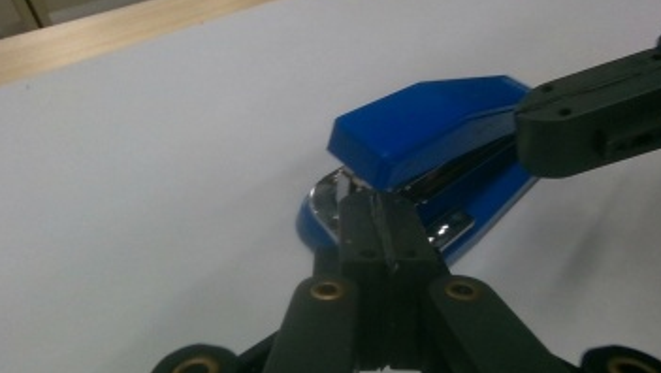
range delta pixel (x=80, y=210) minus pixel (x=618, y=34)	-13.3 cm
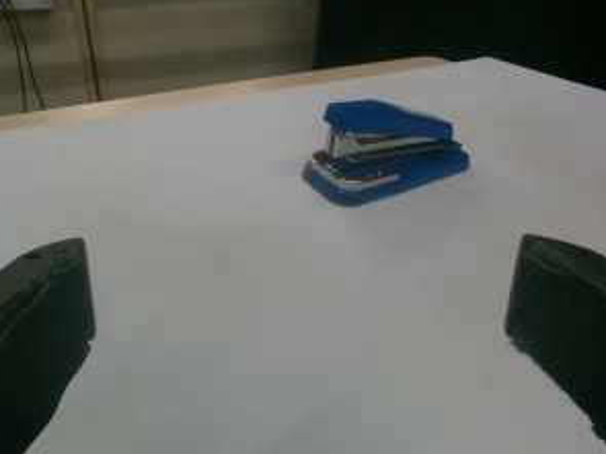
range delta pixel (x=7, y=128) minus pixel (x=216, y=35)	-117.6 cm
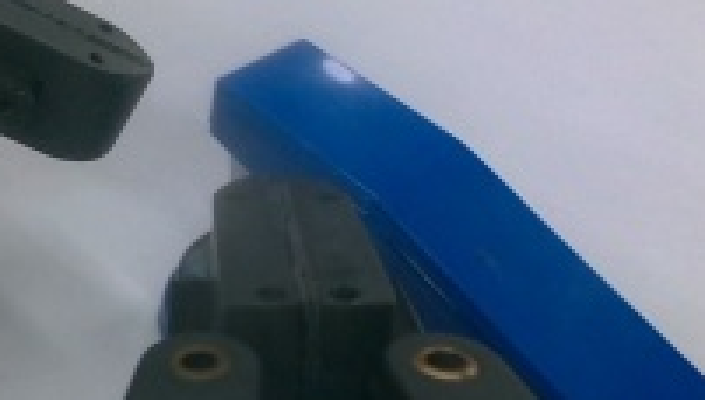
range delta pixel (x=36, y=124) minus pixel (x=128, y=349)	-2.8 cm
